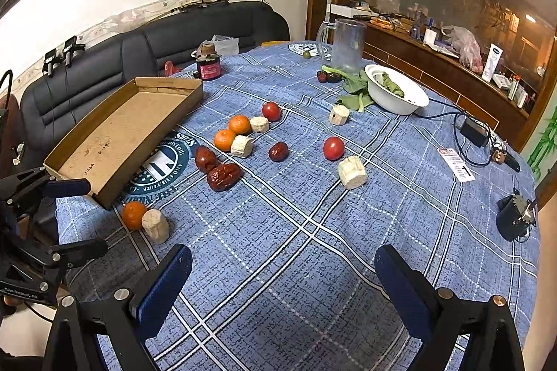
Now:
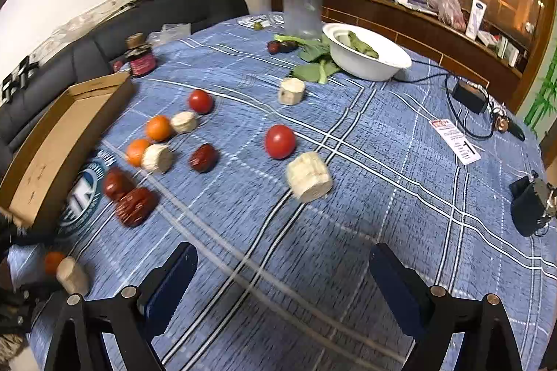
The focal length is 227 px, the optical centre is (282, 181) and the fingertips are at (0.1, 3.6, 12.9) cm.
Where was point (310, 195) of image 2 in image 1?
[353, 183]
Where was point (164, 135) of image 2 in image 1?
[244, 130]
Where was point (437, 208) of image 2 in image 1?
[436, 206]
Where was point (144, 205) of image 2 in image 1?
[233, 176]
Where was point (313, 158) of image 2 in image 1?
[356, 159]
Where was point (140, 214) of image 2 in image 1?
[229, 181]
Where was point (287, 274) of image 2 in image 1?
[338, 228]
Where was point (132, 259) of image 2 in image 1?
[220, 213]
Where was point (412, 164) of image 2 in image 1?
[420, 176]
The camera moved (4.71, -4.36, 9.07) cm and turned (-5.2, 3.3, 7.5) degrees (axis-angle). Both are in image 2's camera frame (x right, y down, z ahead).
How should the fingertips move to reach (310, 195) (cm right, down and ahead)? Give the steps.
Match in image 1: (353, 183)
Lens distortion: small
With the camera's turn undone = (353, 183) rotated by (5.2, -3.3, -7.5) degrees = (338, 154)
Parallax in y = 154 - 195 = -41 px
Pixels from centre = 154 - 181 = -27 px
Depth = (focal length · move down - pixels from centre · move ahead) / parallax = (227 · (-4.36) - (-27) · 9.07) / (-41) = (-989.72 - (-244.89)) / (-41) = -744.83 / (-41) = 18.2 cm
Right of the camera = (x - centre x) · depth / focal length = (310 - 282) · 18.2 / 227 = 2.2 cm
Down from the camera = (y - centre y) · depth / focal length = (195 - 181) · 18.2 / 227 = 1.1 cm
Offset = (right, down, depth) - fingertips = (2.2, 1.1, 18.2) - (0.1, 3.6, 12.9) = (2.1, -2.5, 5.3) cm
Is that point where the fingertips would close? no
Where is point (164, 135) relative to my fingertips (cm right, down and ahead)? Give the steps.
Match in image 1: (244, 130)
Lens distortion: too large to triangulate
Depth ≈ 22.7 cm
Right of the camera ≈ -13.3 cm
Down from the camera ≈ -5.2 cm
Offset = (right, down, depth) - fingertips = (-13.3, -5.2, 22.7) - (0.1, 3.6, 12.9) = (-13.4, -8.8, 9.8) cm
Is that point where the fingertips would close? no
